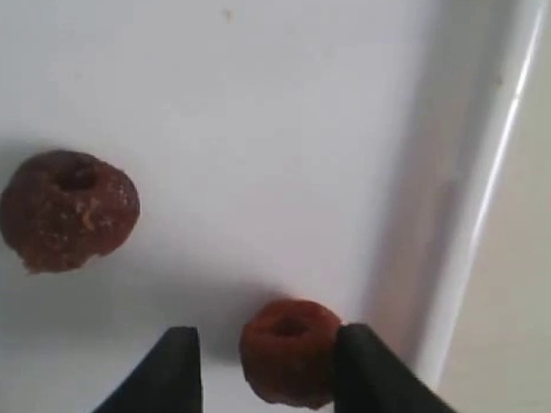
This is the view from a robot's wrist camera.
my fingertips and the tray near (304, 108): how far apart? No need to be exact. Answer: roughly 6 centimeters
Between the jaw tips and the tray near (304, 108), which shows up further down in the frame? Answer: the jaw tips
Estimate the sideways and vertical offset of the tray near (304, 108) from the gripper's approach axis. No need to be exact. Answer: right: 1 centimeter and up: 5 centimeters
